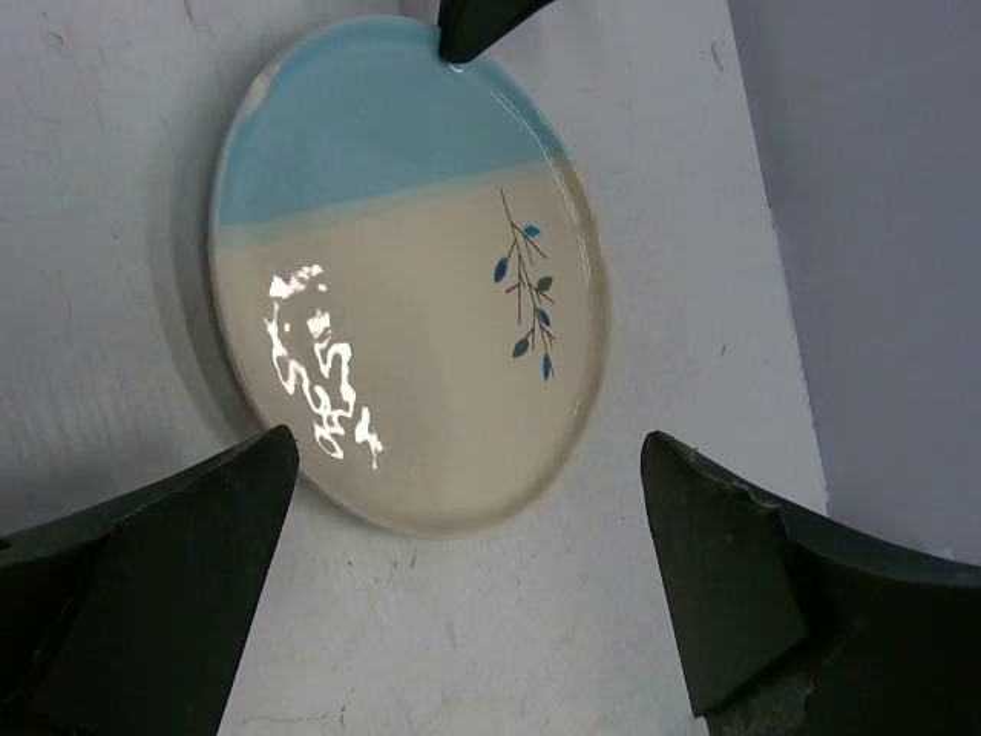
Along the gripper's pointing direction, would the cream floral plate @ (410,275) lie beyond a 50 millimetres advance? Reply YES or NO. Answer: YES.
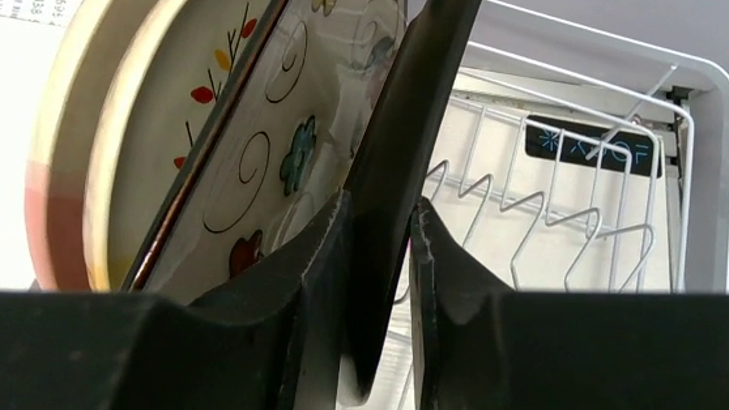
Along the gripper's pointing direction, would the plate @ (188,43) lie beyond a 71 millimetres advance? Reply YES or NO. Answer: NO.
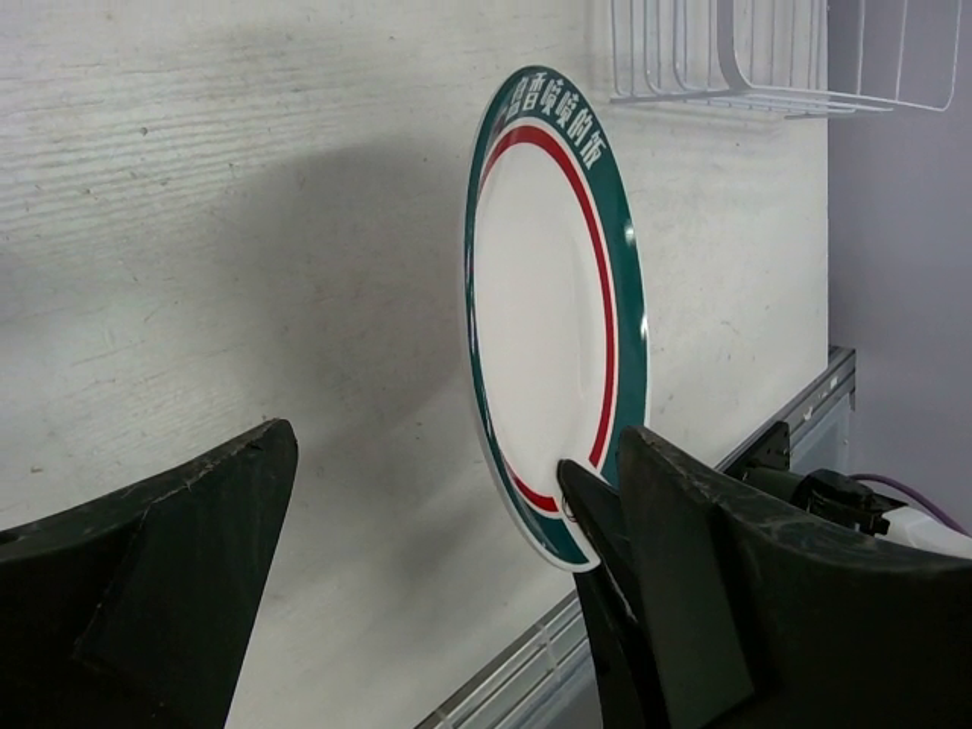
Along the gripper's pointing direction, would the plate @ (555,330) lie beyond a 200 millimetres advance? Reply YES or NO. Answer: NO.
